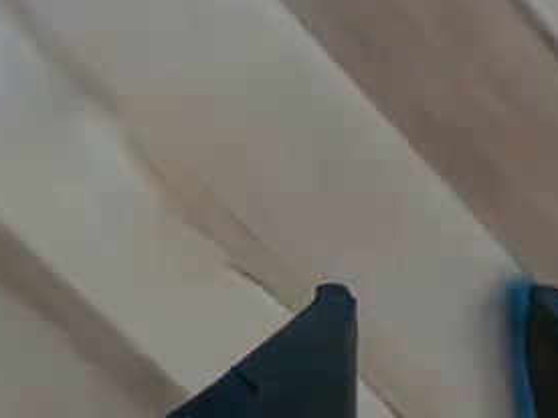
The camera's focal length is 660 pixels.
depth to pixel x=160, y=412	0.185 m
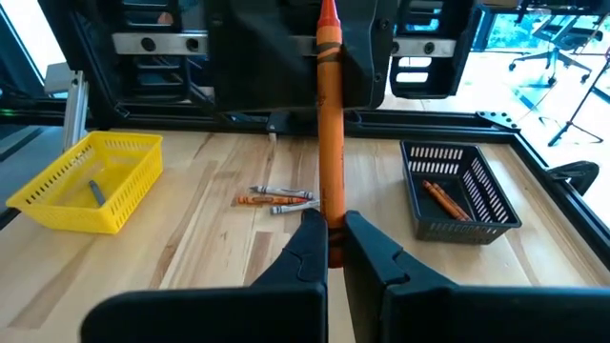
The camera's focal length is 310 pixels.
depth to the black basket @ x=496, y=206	0.371 m
